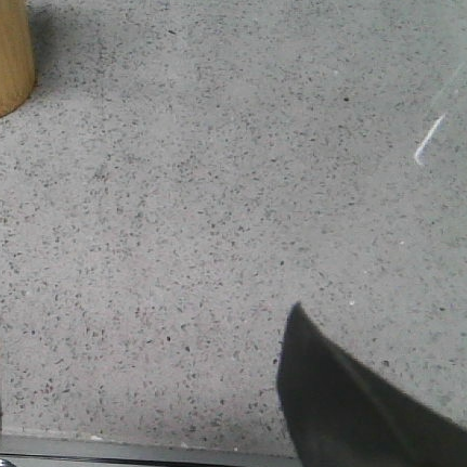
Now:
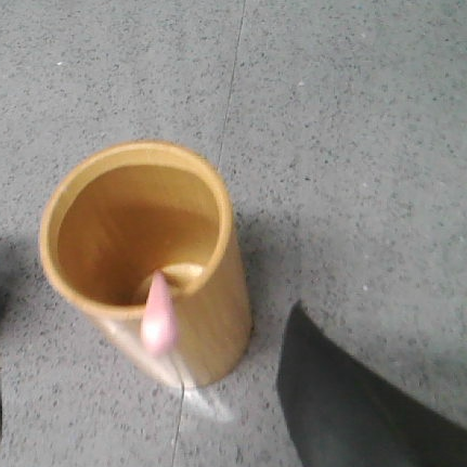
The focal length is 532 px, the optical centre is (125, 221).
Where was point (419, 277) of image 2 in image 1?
[170, 47]
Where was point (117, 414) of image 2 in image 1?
out of view
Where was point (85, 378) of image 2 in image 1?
out of view
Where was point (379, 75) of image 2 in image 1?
out of view
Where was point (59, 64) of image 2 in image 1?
out of view
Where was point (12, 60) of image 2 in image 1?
out of view
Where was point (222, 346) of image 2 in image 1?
[1, 43]
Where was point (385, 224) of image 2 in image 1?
[147, 15]
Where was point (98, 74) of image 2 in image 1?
out of view
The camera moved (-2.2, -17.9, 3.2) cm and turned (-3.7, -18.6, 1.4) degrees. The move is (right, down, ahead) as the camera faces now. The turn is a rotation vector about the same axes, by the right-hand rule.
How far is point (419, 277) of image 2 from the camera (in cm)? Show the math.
In image 1: (170, 47)
Lens distortion: small
Corrected for the turn = (170, 47) rotated by (3.7, 18.6, -1.4) degrees = (354, -13)
Shift in y = -13 - 277 = -290 px
Pixels from centre = -13 - 221 = -234 px
Depth = (focal length · move down - pixels from centre · move ahead) / shift = (532 · (-17.9) - (-234) · 3.2) / (-290) = (-9522.8 - (-748.8)) / (-290) = -8774 / (-290) = 30.3 cm
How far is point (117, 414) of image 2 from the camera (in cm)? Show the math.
In image 1: out of view, so can't triangulate
Estimated depth ≈ 31.5 cm
